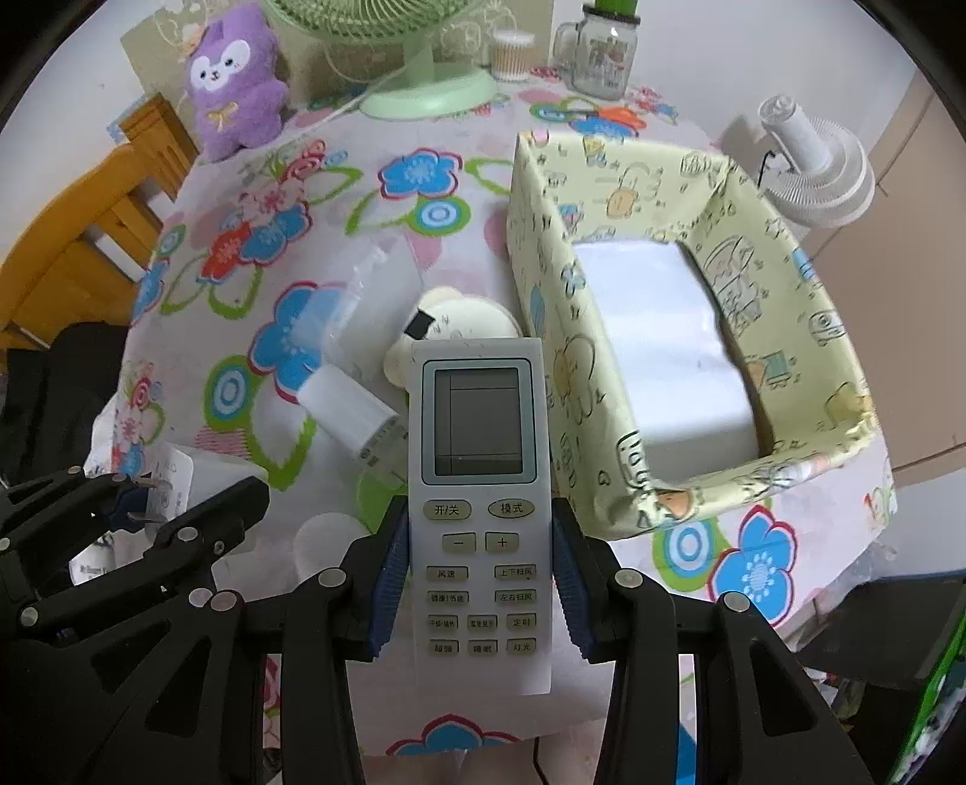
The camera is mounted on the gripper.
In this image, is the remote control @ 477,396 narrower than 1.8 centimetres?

No

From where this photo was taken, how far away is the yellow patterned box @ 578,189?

18.7 centimetres

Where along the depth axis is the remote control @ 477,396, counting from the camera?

11.6 centimetres

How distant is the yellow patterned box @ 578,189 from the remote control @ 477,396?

15.8 centimetres

